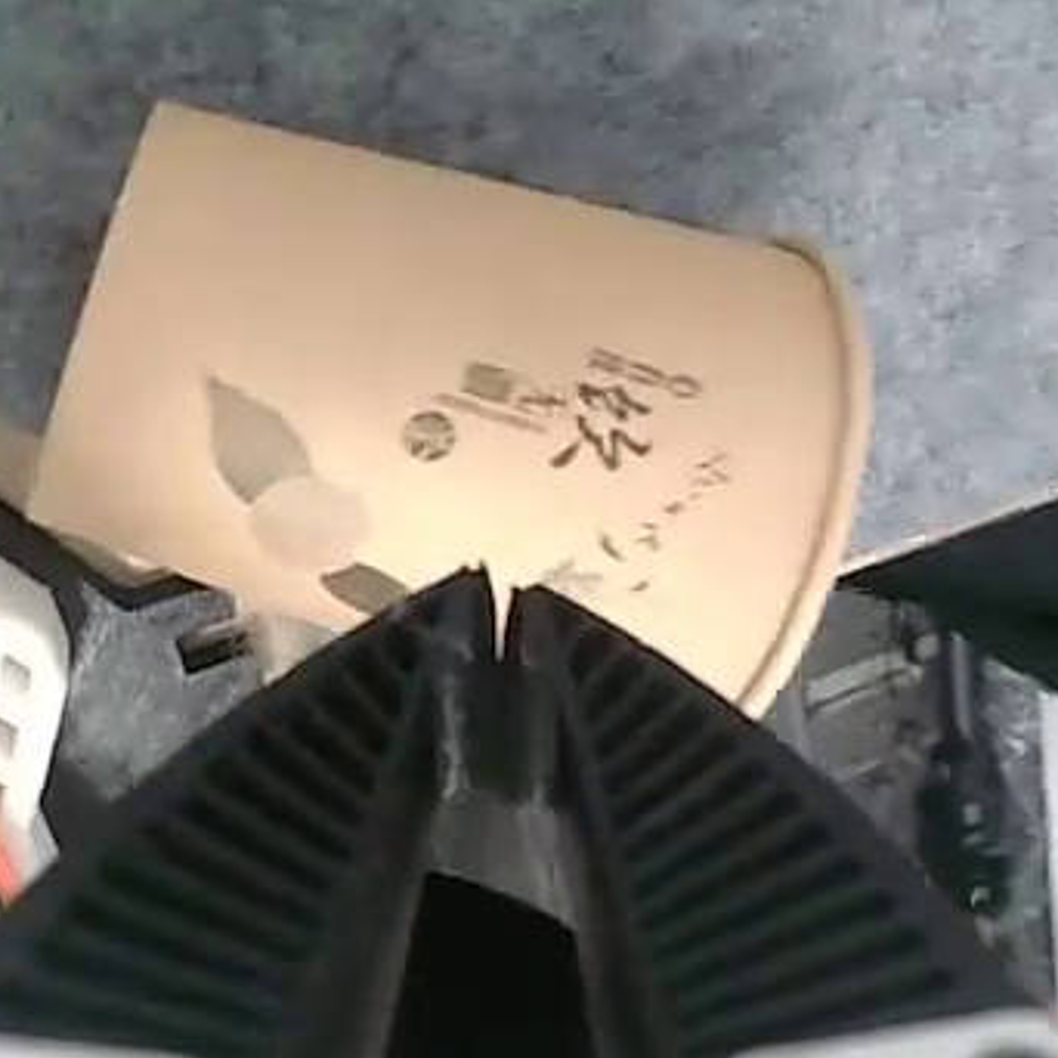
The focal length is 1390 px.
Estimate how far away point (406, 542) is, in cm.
16.5
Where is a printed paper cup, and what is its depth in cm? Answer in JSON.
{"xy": [459, 409], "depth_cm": 16.2}
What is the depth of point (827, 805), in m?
0.100
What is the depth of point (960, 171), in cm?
23.3
